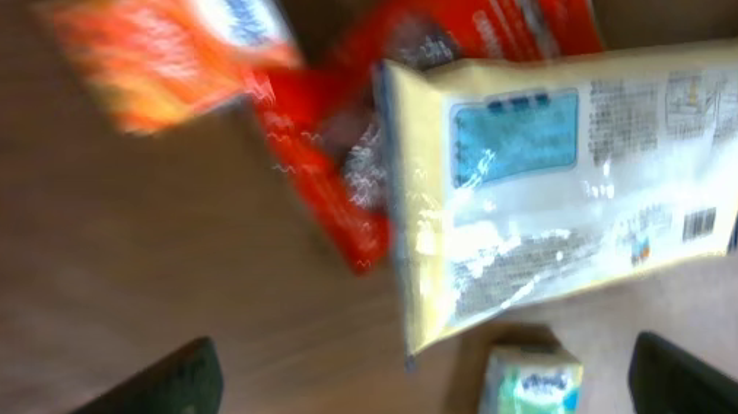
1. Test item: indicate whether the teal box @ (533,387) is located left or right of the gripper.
right
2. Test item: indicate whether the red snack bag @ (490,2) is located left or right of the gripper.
right
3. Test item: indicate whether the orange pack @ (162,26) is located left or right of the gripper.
left
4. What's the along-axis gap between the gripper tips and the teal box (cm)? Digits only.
12.6
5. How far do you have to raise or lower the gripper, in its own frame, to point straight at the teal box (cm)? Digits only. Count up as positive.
-14.9
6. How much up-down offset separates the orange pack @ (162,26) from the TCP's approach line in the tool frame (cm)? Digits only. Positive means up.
5.0
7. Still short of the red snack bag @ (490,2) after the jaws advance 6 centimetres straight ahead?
yes
